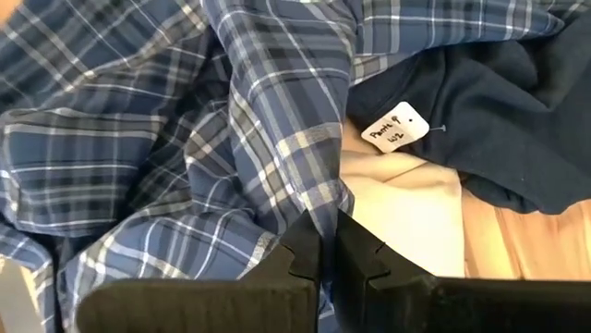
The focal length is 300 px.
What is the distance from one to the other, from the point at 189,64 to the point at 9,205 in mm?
161

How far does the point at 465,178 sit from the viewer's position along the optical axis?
0.27 metres

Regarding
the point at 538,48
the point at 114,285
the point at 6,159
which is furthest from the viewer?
the point at 538,48

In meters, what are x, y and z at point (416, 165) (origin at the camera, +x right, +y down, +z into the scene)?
(0.107, -0.004, 0.267)

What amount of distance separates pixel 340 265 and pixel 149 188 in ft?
0.66

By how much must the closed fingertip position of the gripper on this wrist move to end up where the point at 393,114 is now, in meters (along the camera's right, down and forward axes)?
(0.067, -0.064, 0.132)

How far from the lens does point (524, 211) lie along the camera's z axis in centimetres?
24.9

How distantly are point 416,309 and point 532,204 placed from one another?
10.63 inches

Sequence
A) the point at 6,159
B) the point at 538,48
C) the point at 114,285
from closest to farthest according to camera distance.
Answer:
1. the point at 114,285
2. the point at 6,159
3. the point at 538,48

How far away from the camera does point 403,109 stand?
23.8 cm

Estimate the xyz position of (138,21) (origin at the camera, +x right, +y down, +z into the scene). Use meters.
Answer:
(-0.121, -0.111, 0.224)

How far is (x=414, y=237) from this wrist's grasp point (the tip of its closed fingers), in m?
0.16

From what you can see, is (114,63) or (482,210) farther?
(482,210)

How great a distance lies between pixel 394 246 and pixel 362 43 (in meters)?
0.16

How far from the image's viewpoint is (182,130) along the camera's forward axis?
0.25 meters

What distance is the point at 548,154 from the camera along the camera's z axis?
0.25 meters

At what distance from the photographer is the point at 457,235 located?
0.867 ft

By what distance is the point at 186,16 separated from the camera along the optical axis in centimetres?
22.3

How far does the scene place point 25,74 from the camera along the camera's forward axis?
223 millimetres

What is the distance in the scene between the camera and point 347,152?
0.877ft

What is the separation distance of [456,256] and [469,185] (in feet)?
0.21

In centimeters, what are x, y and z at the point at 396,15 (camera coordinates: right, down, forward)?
(6.9, -10.7, 20.7)

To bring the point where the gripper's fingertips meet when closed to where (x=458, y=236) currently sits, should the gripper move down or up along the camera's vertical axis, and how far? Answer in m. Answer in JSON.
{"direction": "down", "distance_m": 0.041}

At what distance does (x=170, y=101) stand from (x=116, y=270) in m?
0.13

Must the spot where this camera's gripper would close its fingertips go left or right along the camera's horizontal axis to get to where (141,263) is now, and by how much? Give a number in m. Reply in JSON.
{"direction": "left", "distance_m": 0.106}

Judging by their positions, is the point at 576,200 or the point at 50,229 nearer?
the point at 50,229

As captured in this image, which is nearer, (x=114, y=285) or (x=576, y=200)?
(x=114, y=285)
